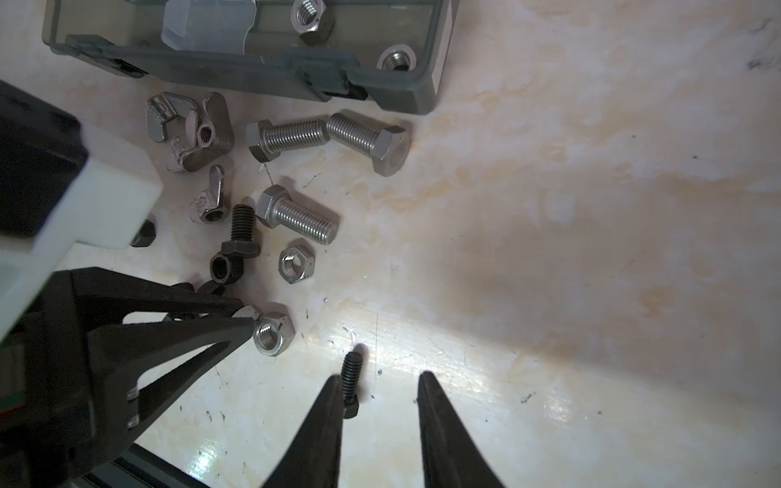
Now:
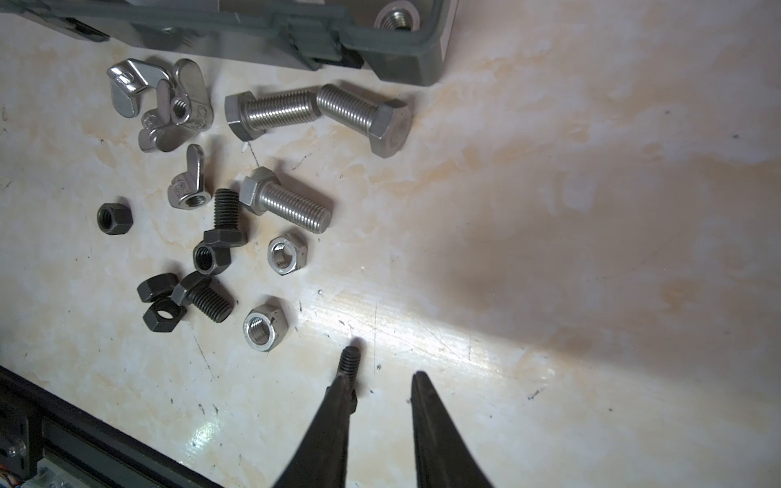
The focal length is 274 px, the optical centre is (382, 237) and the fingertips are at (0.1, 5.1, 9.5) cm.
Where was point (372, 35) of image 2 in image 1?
[374, 74]
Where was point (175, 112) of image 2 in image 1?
[202, 137]
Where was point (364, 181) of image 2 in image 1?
[367, 198]
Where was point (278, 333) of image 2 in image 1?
[285, 339]
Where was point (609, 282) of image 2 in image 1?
[591, 289]
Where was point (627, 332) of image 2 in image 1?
[611, 336]
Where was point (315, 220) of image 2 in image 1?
[323, 232]
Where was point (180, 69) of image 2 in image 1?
[208, 100]
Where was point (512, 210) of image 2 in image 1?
[501, 223]
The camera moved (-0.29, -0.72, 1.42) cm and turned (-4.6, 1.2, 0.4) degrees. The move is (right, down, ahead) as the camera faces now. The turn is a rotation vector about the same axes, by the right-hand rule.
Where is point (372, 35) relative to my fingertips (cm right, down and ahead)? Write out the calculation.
Match in image 1: (374, 74)
Lens distortion: small
With the camera's turn undone = (374, 74) rotated by (4.6, -1.2, -0.4) degrees = (366, 43)
Shift in y = 43 - 35 = 8 px, too small to triangulate
Estimated depth ~ 10.6 cm
Right of the camera ~ -0.4 cm
Down from the camera ~ -7.3 cm
Offset = (right, down, depth) - fingertips = (-0.4, -7.3, 10.6) - (0.1, 5.1, 9.5) = (-0.5, -12.4, 1.1) cm
Between the fingers? no
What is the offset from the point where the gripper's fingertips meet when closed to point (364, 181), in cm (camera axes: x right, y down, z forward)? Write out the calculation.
Match in image 1: (367, 198)
Lens distortion: small
With the camera's turn undone = (367, 198) rotated by (4.6, -1.2, -0.4) degrees = (361, 175)
Shift in y = 175 - 181 = -6 px, too small to triangulate
Estimated depth ~ 15.9 cm
Right of the camera ~ -1.0 cm
Down from the camera ~ -3.0 cm
Offset = (right, down, depth) - fingertips = (-1.0, -3.0, 15.9) - (0.1, 5.1, 9.5) = (-1.1, -8.1, 6.4) cm
Between the fingers? no
